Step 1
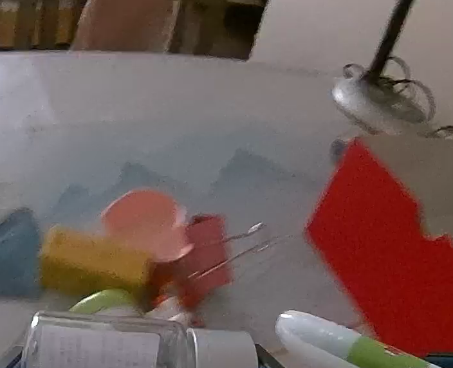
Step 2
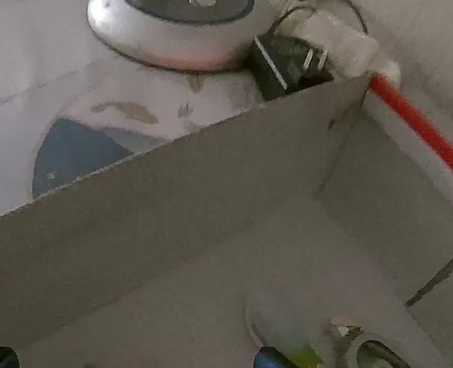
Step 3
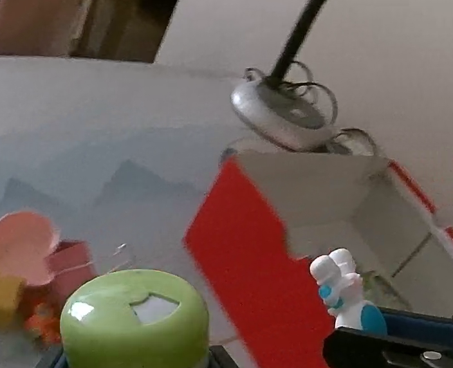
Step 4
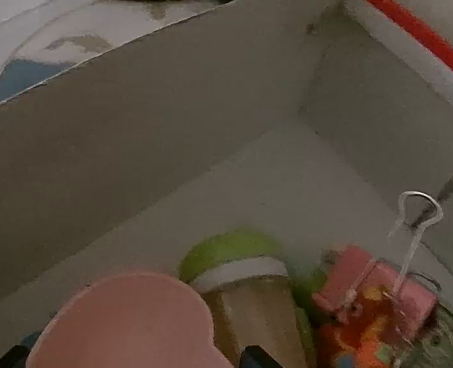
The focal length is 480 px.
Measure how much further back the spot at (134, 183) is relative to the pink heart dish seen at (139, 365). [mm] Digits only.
83
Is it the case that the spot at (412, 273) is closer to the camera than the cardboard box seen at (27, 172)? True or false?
false
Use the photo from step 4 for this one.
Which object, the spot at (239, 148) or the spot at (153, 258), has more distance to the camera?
spot at (239, 148)
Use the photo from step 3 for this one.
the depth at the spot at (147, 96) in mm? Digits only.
667
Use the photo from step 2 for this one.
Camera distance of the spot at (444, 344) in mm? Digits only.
275
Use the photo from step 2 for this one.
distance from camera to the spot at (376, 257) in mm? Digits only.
304
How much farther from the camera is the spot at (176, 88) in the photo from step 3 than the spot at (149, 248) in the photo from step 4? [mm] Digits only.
497
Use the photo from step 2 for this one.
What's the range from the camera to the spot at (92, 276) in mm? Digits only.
219
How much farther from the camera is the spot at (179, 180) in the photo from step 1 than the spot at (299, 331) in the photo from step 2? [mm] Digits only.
187
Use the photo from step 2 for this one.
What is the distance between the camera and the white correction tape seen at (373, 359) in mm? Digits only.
252
